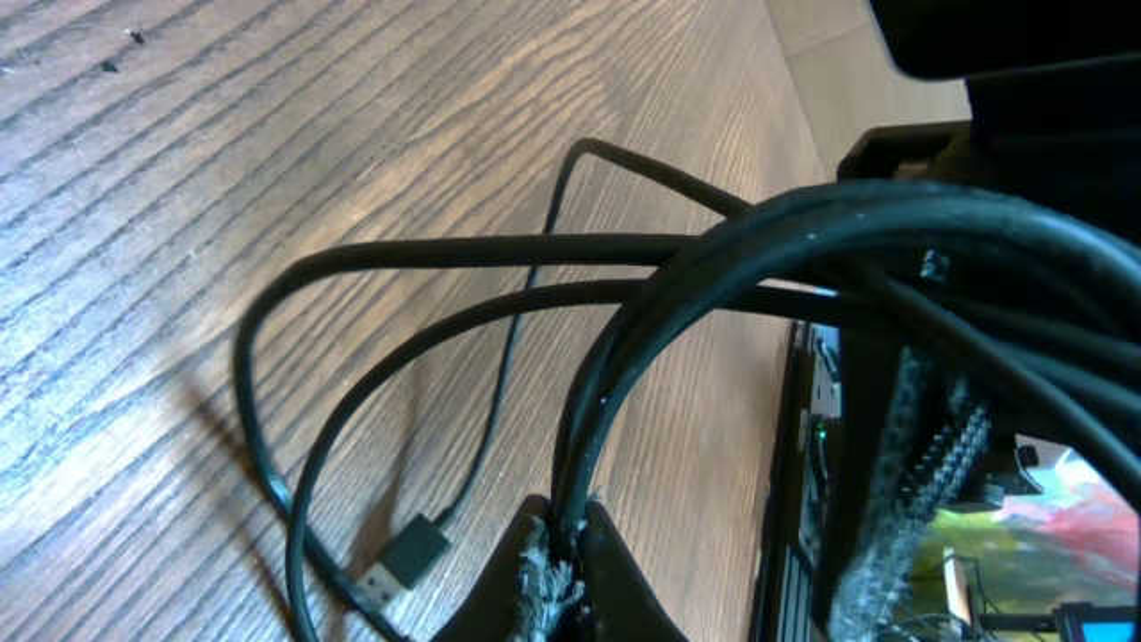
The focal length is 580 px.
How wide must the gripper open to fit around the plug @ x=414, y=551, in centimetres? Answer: 1.4 centimetres.
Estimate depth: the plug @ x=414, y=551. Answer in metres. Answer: 0.181 metres.
